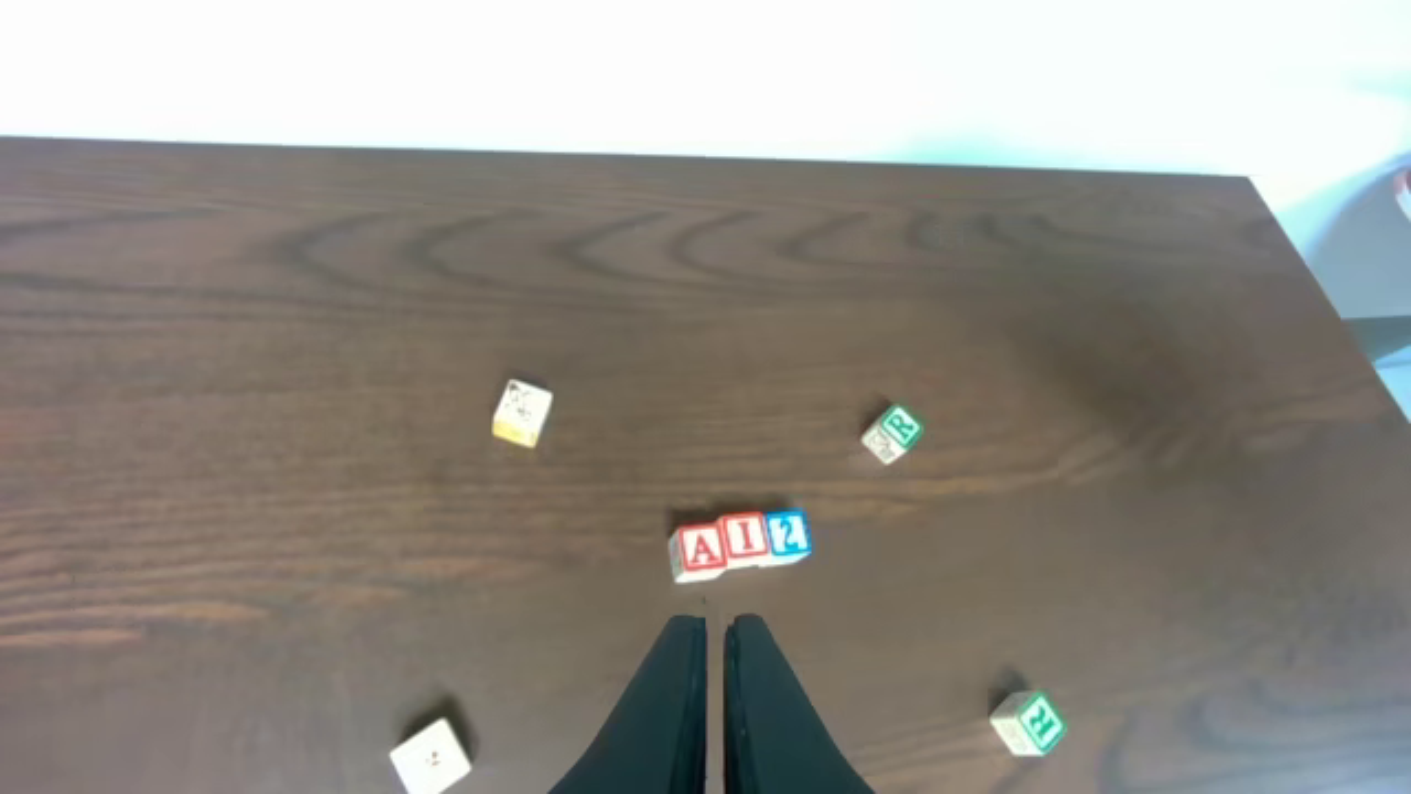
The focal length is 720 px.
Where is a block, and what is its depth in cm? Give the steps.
Location: (1026, 720)
Edges: (1006, 741), (1052, 707)
Apparent size = √((1052 - 1006)² + (741 - 707)²) = 57 px
Actual size ≈ 3.8 cm
Distance from the camera = focal length × actual size / apparent size = 720 × 3.8 / 57 = 48.0 cm
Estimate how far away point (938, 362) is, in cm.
62.5
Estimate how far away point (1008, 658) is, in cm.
52.0
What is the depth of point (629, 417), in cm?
52.2
